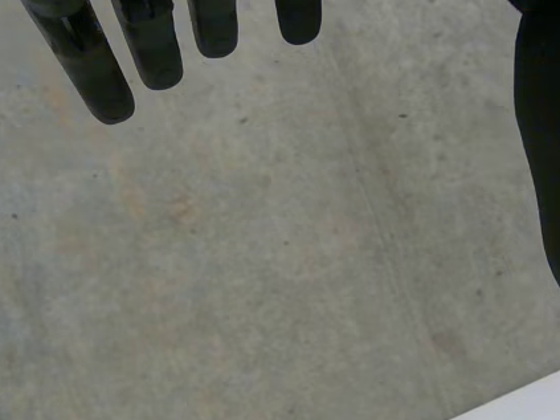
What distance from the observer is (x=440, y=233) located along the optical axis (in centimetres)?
71.7

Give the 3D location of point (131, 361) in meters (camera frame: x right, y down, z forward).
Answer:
(-0.191, 0.196, 0.676)

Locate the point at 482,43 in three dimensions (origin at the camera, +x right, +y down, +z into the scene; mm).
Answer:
(288, -237, 730)

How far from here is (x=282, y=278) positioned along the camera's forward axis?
2.281 feet

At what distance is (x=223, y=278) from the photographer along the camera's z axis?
68.9 centimetres

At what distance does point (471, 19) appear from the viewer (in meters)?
0.730

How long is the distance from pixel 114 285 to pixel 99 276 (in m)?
0.022

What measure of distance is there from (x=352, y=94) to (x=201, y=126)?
0.207m

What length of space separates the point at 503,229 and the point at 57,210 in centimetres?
60.4

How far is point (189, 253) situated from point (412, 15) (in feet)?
1.463

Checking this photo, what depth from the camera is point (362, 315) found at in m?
0.703

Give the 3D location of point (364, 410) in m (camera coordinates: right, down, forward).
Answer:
(0.117, 0.277, 0.699)

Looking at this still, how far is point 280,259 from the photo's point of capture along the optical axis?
0.696 metres

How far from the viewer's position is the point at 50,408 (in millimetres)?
666

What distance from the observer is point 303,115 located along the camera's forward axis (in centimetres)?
70.5

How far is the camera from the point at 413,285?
711 mm

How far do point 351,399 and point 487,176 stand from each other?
368 mm

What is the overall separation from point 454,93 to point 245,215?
1.113 feet
